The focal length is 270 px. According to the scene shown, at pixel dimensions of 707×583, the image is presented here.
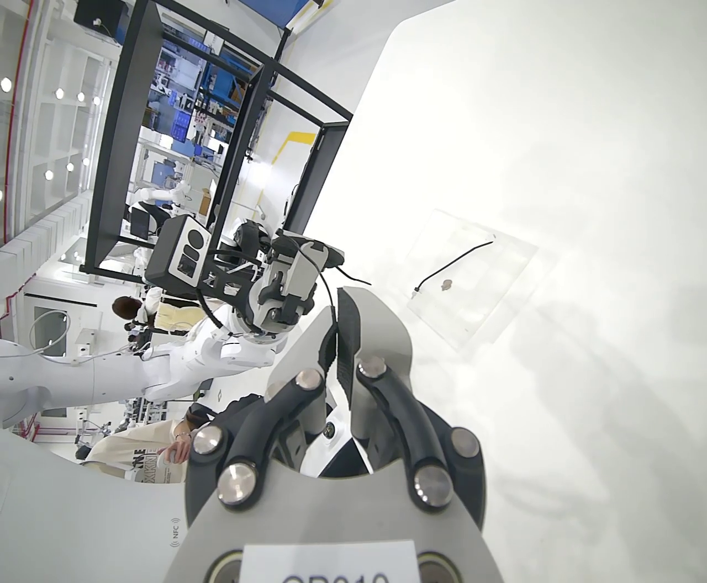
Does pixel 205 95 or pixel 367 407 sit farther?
pixel 205 95

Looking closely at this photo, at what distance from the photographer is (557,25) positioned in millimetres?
237

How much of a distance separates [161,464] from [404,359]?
125.0 centimetres

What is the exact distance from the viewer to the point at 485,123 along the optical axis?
29.2cm

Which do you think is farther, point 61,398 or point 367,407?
point 61,398

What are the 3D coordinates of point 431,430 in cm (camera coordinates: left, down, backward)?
(-2.1, 3.6, -6.9)

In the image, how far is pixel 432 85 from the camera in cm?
37.8

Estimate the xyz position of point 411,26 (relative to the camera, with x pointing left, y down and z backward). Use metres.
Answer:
(-0.116, -0.496, -0.450)

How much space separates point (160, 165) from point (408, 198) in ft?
15.540

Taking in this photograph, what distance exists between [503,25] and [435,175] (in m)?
0.202

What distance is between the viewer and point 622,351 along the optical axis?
16.9cm

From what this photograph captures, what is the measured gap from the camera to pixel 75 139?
359.3 cm

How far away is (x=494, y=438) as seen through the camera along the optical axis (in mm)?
224

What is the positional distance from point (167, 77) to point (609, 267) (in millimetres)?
5022

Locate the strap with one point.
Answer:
(327,290)

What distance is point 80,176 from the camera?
3847 millimetres

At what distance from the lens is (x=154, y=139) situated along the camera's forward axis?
11.851 feet

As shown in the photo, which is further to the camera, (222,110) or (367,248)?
(222,110)

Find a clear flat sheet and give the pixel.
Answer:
[497,309]
